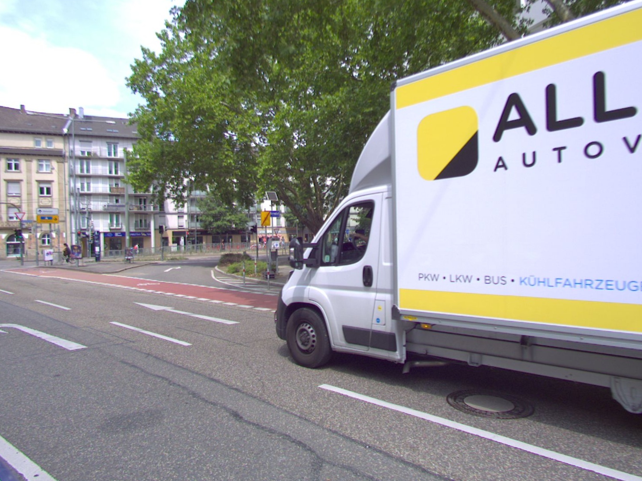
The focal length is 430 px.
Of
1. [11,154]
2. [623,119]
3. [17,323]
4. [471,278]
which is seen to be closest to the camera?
[623,119]

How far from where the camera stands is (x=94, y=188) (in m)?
67.8

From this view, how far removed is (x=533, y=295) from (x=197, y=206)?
78896 mm

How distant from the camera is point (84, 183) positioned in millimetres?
67360

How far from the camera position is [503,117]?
3.42 m

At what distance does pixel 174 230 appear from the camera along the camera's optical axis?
3003 inches

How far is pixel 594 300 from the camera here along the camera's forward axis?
300 cm

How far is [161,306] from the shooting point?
10848mm

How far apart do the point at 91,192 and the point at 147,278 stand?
55.1 meters

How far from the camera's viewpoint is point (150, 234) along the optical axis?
7115 centimetres

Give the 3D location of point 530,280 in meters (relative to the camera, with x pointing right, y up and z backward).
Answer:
(1.60, -0.30, -3.29)

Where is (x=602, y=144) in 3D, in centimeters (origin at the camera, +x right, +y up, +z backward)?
(195, 65, -297)

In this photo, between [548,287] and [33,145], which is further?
[33,145]

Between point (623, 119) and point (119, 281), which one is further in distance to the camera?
point (119, 281)

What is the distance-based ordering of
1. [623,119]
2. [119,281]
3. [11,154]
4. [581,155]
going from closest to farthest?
[623,119]
[581,155]
[119,281]
[11,154]

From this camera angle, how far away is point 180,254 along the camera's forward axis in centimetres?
5242

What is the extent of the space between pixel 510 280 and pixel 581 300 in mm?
501

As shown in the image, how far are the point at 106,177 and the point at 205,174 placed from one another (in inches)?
1708

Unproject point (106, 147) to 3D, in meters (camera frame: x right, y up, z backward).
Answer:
(-34.21, 14.49, -68.76)

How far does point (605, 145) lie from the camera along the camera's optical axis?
296cm

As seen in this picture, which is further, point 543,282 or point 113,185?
point 113,185

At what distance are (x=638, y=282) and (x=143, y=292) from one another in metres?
14.4

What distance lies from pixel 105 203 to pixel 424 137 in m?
73.5
